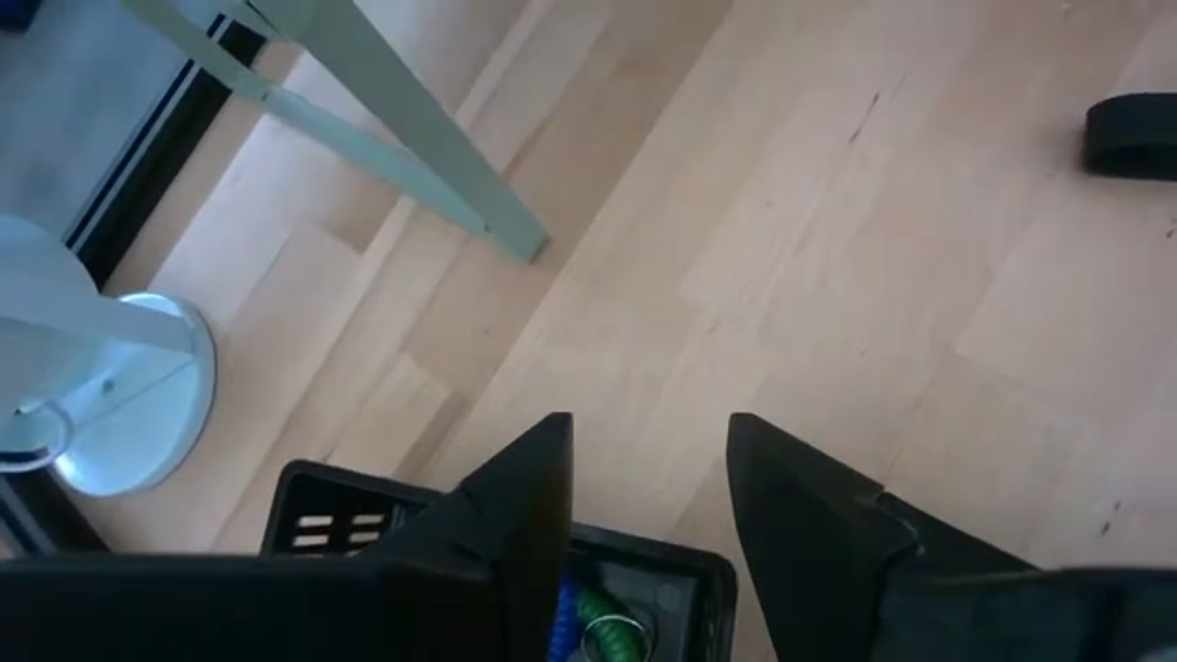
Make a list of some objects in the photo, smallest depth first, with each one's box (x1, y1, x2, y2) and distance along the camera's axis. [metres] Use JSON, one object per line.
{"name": "pale green wooden stool", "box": [123, 0, 546, 261], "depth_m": 0.178}
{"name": "black cylindrical object", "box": [1083, 94, 1177, 180], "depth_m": 0.184}
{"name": "black plastic basket", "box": [261, 462, 737, 662], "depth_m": 0.206}
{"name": "white round base stand", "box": [53, 292, 215, 496], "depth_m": 0.288}

